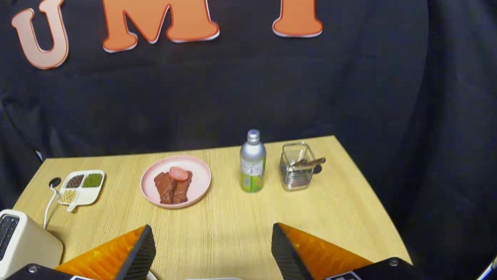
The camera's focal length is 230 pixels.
[request] does the spot at pixel (369, 258) exceed 30 cm in distance from the camera
Reply YES or NO.
[reply] YES
[request] Can you tell how far the spot at pixel (346, 28) is from the camera? [centimeters]
[reply] 60.3 cm
[request] The spot at pixel (346, 28) is how far from the spot at pixel (127, 51)? [centimeters]
[reply] 69.2 cm
[request] how far the spot at pixel (362, 147) from the spot at pixel (369, 258)
[centimeters]
[reply] 51.6 cm
[request] I'd like the distance from the camera to the spot at pixel (338, 115). [centimeters]
[reply] 80.3 cm
[request] Which is farther out, the spot at pixel (325, 36) or the spot at pixel (362, 147)?
[reply] the spot at pixel (362, 147)
[request] Say which is more distant from the camera: the spot at pixel (127, 51) or the spot at pixel (168, 249).
[reply] the spot at pixel (127, 51)
[request] Length of the straight line joining the spot at pixel (338, 115) and the spot at pixel (168, 249)? [centimeters]
[reply] 71.9 cm
